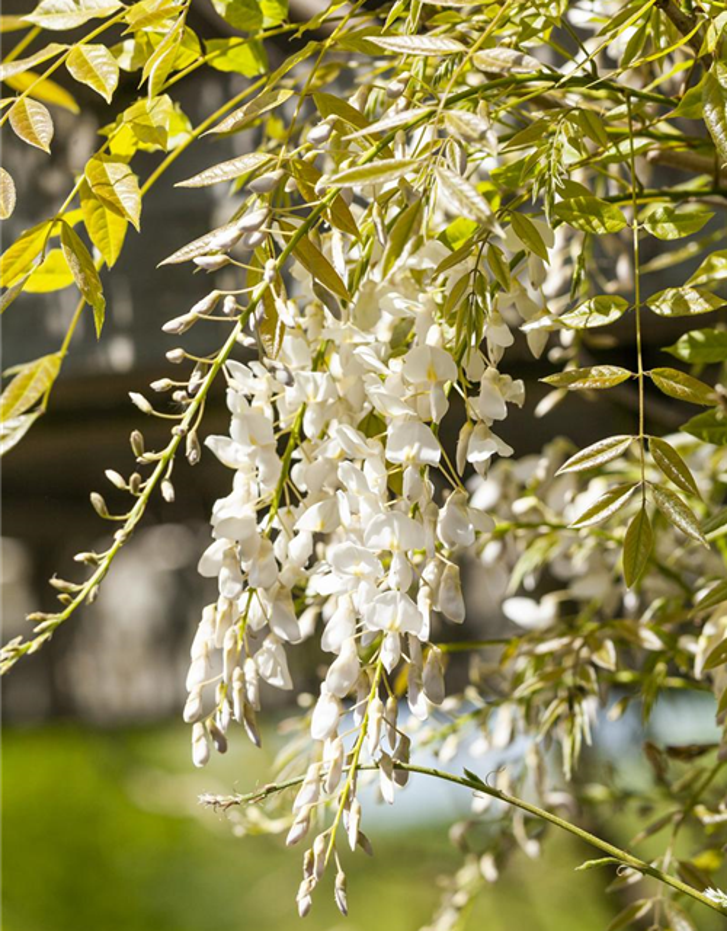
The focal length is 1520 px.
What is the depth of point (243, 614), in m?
0.622
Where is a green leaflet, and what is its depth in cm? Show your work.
Location: (83, 274)
Edges: (64, 223), (99, 335)
Span in pixels = sqrt((99 - 64)**2 + (335 - 223)**2) = 117 px
Real span ~ 4.7 cm
Depth = focal length * real span / span in pixels = 1520 * 4.7 / 117 = 61.1 cm
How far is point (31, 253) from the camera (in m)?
0.621
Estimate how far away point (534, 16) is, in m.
0.644
